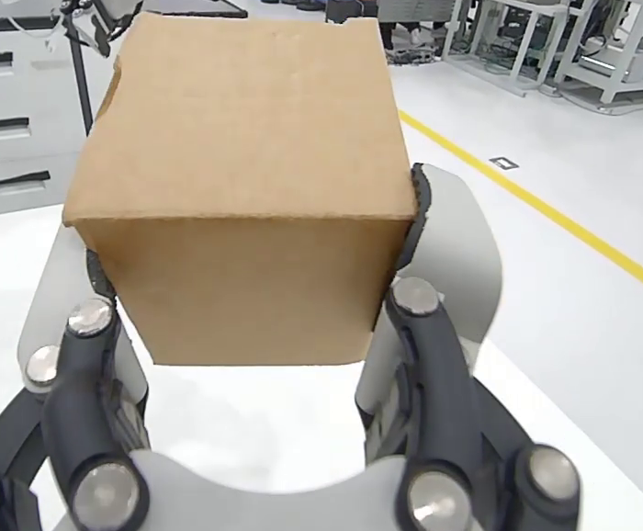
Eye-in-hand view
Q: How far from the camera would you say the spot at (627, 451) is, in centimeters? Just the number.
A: 128.2
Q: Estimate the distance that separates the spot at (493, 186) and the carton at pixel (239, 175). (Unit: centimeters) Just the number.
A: 233.1
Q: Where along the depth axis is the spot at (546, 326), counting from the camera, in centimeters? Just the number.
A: 157.8
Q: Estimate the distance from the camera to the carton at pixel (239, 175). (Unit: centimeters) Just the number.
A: 9.7
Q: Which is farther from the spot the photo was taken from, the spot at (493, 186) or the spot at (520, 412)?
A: spot at (493, 186)
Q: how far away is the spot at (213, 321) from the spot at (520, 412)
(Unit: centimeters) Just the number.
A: 47.7
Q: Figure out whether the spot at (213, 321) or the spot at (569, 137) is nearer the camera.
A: spot at (213, 321)
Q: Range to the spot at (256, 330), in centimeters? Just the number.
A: 13.6
